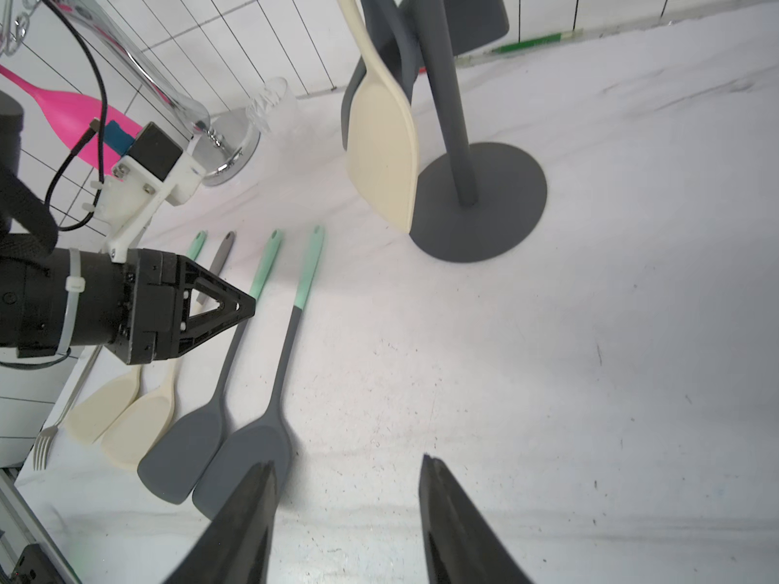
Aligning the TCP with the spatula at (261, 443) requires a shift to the left.
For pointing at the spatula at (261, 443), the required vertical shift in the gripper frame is down.
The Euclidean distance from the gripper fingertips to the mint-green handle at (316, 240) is 13.7 inches.
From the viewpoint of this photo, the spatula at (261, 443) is 13.1 inches away.
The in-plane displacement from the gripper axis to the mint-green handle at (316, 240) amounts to 1.5 inches left and 1.8 inches down.
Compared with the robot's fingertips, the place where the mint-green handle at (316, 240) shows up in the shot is higher.
